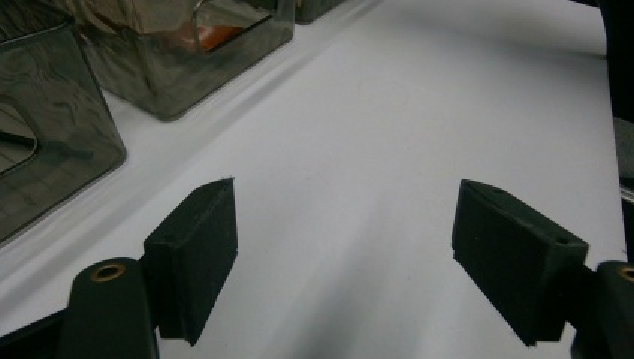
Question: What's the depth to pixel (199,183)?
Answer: 178 mm

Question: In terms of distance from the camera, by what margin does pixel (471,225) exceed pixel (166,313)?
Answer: 22 mm

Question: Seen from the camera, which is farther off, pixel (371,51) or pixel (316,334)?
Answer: pixel (371,51)

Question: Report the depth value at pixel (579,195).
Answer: 202 mm

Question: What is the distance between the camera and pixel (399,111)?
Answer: 239 mm

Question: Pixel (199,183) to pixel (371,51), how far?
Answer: 198 mm

